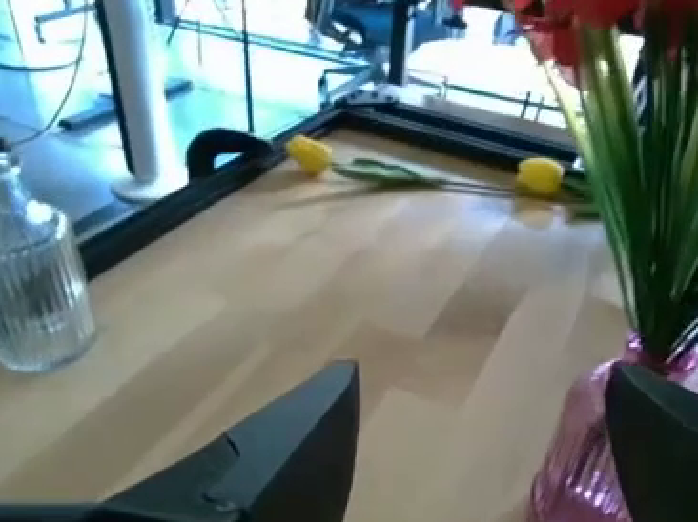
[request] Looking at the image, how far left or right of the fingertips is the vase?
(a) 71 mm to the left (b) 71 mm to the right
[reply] (b) 71 mm to the right
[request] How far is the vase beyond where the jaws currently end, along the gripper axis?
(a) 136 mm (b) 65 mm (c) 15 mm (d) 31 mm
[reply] (a) 136 mm
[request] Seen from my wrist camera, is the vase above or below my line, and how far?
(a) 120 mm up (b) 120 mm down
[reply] (b) 120 mm down
